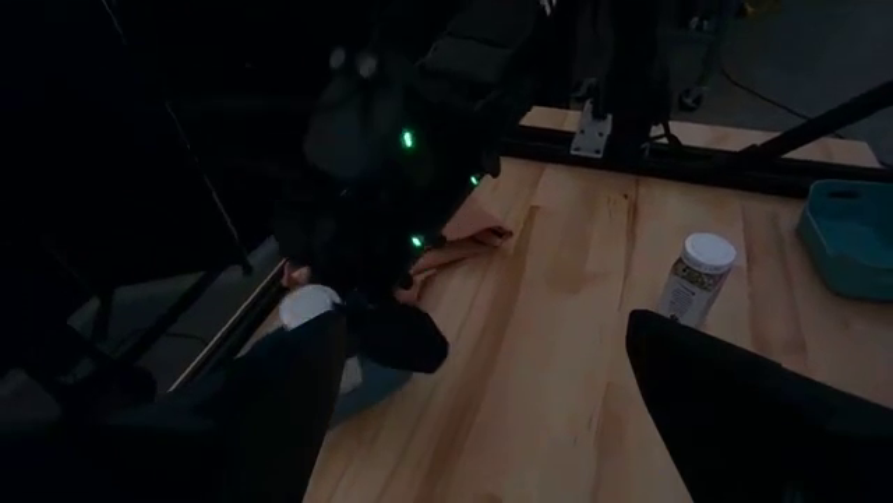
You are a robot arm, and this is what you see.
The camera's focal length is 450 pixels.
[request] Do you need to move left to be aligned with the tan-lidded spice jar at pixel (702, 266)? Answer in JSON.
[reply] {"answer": false}
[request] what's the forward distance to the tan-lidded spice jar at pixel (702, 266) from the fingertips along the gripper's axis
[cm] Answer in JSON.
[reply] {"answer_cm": 28.9}
